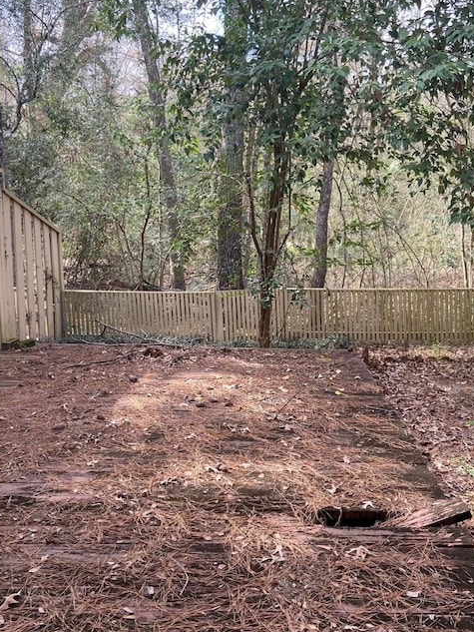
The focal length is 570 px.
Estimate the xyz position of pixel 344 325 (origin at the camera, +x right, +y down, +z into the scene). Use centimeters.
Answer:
(175, 16, 921)

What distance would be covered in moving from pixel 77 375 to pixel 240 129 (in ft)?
11.6

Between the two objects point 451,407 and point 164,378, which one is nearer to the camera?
point 164,378

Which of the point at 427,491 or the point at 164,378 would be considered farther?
the point at 164,378

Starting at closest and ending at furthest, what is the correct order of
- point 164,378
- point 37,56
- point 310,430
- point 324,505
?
1. point 324,505
2. point 310,430
3. point 164,378
4. point 37,56

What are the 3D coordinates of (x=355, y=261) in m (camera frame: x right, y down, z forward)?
(2.01, -0.93, 9.63)

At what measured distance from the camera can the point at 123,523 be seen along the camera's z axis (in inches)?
82.3

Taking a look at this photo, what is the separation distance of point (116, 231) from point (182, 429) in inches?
336

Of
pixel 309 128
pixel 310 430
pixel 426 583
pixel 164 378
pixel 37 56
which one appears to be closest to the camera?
pixel 426 583

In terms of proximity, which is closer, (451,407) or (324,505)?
(324,505)

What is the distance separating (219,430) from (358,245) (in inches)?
242

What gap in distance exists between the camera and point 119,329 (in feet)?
29.5

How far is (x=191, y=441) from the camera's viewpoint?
292 cm

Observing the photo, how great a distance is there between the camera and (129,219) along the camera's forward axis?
35.3ft

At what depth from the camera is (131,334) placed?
871cm

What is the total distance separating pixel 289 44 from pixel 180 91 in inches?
58.0

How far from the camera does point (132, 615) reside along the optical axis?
158 cm

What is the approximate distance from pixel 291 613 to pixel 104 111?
1002 cm

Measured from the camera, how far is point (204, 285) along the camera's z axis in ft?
40.3

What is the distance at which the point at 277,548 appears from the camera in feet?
6.23

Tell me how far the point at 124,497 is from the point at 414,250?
10.8 meters

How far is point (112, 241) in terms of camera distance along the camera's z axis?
442 inches

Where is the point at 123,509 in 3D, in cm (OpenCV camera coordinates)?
(-43, 74, 220)
